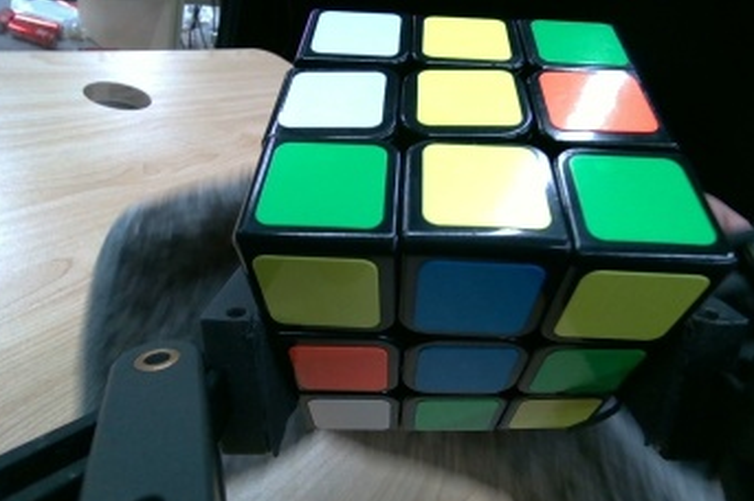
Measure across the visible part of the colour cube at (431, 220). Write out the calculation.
True size ≈ 6.4 cm
Opposite edges: (240, 220), (713, 220)
Apparent size = 713 − 240 = 473 px
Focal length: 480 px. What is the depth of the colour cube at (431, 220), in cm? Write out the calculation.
Distance = focal length × true size / apparent size = 480 × 6.4 / 473 = 6.5 cm
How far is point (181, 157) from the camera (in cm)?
35.6
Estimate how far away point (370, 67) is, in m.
0.082
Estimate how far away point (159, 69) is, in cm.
45.9
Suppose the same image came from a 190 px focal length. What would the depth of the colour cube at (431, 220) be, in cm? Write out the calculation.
Distance = focal length × true size / apparent size = 190 × 6.4 / 473 = 2.6 cm
